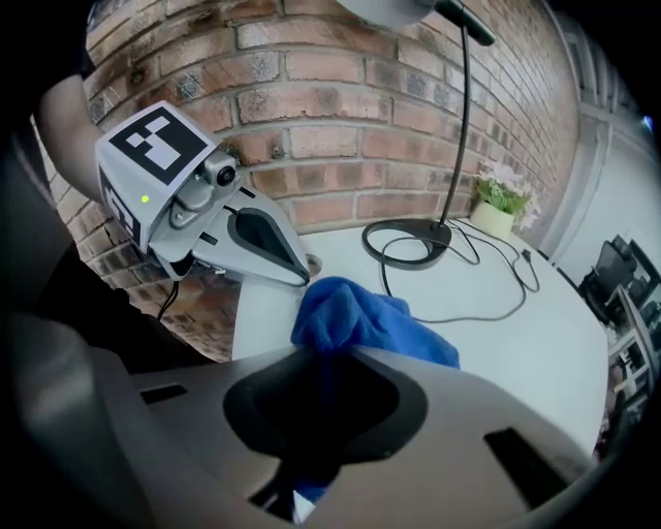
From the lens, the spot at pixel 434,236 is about 10.7 inches away.
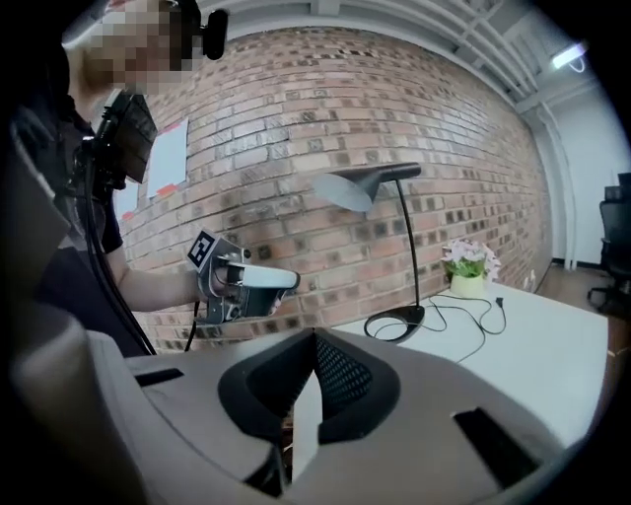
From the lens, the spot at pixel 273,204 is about 16.5 inches away.
